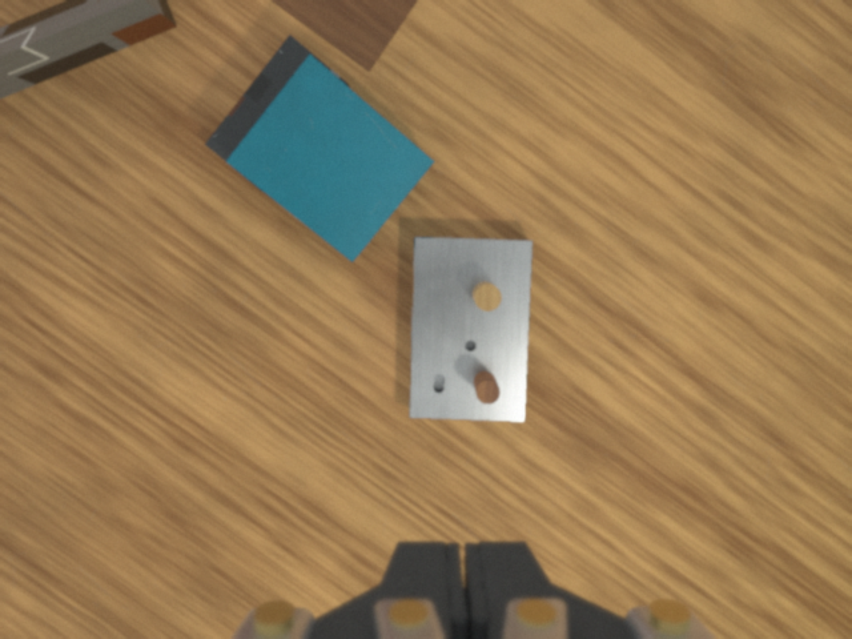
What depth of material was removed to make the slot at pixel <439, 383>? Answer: 1 cm
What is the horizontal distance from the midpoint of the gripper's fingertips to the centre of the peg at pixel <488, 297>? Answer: 3 cm
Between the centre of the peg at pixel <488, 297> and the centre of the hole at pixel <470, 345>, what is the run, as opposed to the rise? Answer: 3 cm
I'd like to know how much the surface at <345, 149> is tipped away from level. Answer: 10 degrees
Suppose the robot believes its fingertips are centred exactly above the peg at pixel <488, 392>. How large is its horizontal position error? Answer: 3 cm
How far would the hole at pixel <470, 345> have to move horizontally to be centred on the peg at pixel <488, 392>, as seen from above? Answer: 2 cm
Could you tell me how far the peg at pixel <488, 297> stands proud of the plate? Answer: 2 cm
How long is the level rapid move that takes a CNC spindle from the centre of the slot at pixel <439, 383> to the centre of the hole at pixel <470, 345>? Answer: 3 cm
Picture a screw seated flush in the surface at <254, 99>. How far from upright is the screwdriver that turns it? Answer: 0 degrees
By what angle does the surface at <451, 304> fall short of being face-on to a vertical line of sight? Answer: 0 degrees
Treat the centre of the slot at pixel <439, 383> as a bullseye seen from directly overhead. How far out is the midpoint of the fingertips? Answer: 3 cm
